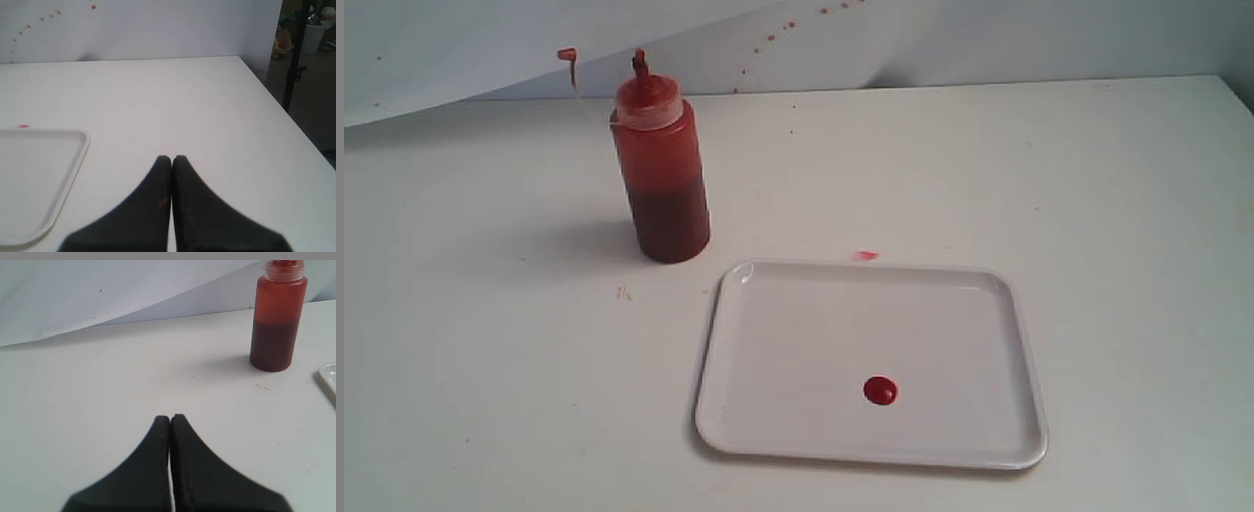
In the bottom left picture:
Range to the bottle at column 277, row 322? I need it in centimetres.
Roughly 40.2 centimetres
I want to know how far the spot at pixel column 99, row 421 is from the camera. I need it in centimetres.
Roughly 38.5 centimetres
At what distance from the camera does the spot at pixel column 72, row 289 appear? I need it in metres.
Roughly 0.576 metres
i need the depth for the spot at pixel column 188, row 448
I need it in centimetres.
Roughly 9.1 centimetres
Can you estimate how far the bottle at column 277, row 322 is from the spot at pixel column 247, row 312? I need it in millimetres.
Roughly 276 millimetres
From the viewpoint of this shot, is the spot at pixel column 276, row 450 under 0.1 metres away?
Nope
